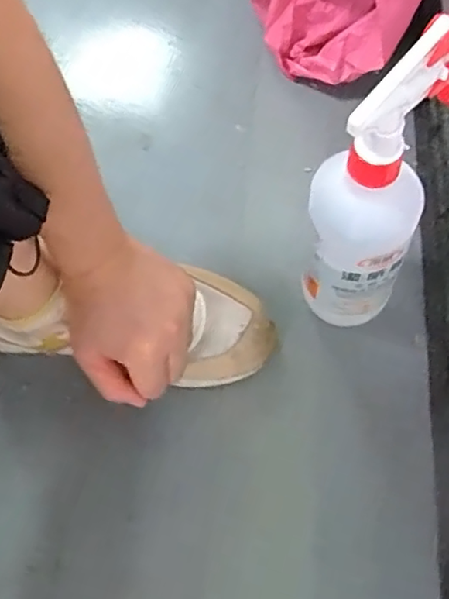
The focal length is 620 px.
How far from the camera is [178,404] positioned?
1.704 ft

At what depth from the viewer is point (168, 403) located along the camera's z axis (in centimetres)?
52.0

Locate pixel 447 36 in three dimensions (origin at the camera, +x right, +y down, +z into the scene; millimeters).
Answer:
(109, -129, 288)

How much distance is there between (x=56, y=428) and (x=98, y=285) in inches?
6.72

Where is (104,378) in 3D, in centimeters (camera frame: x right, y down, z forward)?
(-8.0, 5.2, 42.3)

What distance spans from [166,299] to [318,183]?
0.405 ft

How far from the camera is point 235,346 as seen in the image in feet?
1.529

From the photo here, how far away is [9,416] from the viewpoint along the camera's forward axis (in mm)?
509

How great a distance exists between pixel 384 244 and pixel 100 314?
0.614ft

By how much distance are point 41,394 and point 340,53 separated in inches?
16.08

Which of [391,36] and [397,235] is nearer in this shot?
[397,235]

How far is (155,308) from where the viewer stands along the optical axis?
0.400 meters

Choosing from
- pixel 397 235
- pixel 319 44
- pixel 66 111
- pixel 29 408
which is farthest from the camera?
pixel 319 44

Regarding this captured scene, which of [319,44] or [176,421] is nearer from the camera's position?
[176,421]

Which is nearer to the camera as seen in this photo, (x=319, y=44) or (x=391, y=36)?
(x=391, y=36)

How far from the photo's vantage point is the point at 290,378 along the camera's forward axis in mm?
505

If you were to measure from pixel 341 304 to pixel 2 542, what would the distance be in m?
0.305

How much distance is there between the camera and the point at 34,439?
0.505m

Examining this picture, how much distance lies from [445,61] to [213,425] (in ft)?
1.080

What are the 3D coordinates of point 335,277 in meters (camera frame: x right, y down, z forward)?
(0.078, -0.016, 0.429)

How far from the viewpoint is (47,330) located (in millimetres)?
436

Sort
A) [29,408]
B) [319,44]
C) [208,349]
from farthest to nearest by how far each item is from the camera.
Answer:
[319,44]
[29,408]
[208,349]

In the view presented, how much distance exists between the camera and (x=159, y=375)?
41.8 centimetres
